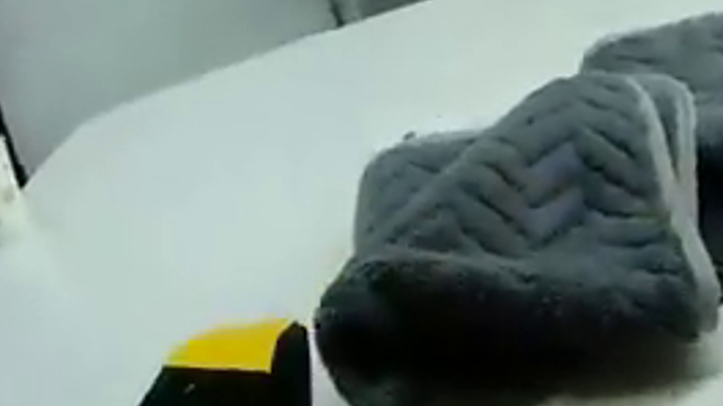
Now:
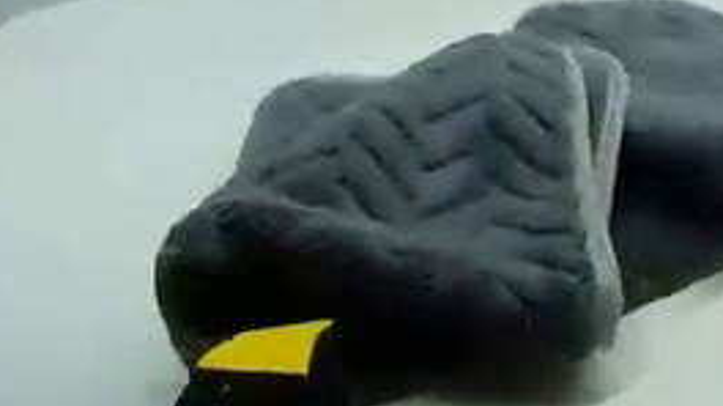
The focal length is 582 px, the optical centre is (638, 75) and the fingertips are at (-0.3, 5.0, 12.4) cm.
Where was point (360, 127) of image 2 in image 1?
[469, 181]
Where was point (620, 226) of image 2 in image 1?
[708, 228]
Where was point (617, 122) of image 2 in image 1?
[690, 138]
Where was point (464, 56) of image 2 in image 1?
[546, 102]
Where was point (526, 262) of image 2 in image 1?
[635, 271]
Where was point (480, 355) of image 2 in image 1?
[603, 357]
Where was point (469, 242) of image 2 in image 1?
[583, 262]
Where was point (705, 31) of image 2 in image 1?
out of view
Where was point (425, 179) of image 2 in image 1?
[534, 215]
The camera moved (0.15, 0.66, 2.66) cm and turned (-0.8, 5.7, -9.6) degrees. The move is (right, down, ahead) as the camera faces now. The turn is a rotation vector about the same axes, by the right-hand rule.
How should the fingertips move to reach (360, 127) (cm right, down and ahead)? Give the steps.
Same point in image 1: (469, 181)
Lens distortion: too large to triangulate
Estimated depth ~ 16.8 cm
Right of the camera ~ -8.8 cm
Down from the camera ~ 1.6 cm
Offset = (right, down, depth) - fingertips = (-8.8, 1.6, 16.8) - (-0.3, 5.0, 12.4) = (-8.5, -3.4, 4.4) cm
If I closed now, would that point be between the fingertips? no
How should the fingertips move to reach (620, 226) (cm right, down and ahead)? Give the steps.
Same point in image 1: (708, 228)
Lens distortion: small
With the camera's turn undone = (708, 228) rotated by (0.8, -5.7, 9.6) degrees = (624, 223)
Parallax in x = 624 - 620 = 4 px, too small to triangulate
Estimated depth ~ 19.6 cm
Right of the camera = (x - centre x) * depth / focal length = (620 - 638) * 19.6 / 582 = -0.6 cm
Down from the camera = (y - centre y) * depth / focal length = (226 - 75) * 19.6 / 582 = 5.1 cm
Offset = (right, down, depth) - fingertips = (-0.6, 5.1, 19.6) - (-0.3, 5.0, 12.4) = (-0.3, 0.1, 7.2) cm
If I closed now, would that point be between the fingertips? no
